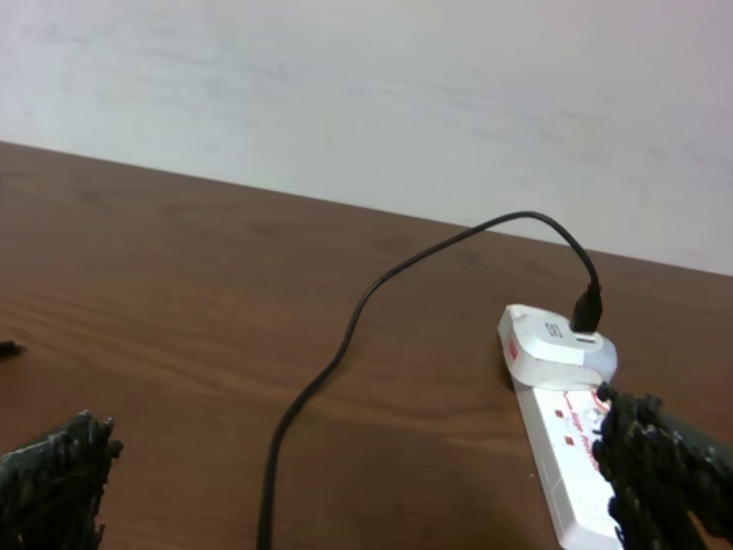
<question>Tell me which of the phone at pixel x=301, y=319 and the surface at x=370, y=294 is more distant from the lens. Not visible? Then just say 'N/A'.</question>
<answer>N/A</answer>
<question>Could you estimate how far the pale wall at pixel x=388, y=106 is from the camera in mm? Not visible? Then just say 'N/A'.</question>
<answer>555 millimeters</answer>
